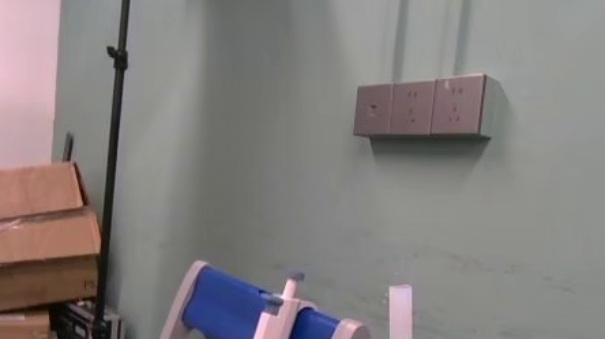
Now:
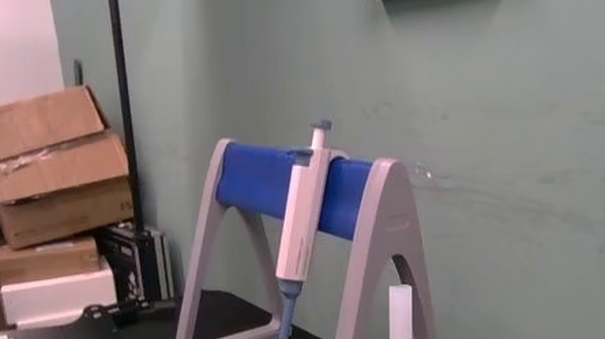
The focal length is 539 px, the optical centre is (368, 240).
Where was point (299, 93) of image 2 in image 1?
[280, 207]
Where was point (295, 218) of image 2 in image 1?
out of view
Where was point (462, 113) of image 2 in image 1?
[433, 256]
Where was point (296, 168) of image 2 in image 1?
[264, 315]
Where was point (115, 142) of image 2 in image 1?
[91, 220]
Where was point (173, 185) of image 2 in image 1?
[142, 272]
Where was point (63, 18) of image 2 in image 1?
[65, 93]
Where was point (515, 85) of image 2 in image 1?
[485, 239]
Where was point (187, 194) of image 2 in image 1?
[154, 282]
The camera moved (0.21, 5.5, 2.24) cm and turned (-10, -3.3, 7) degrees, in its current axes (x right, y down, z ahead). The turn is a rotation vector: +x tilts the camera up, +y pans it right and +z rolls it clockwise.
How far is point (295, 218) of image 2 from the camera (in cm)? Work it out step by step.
Same point in image 1: out of view, so can't triangulate
Estimated depth: about 47.3 cm
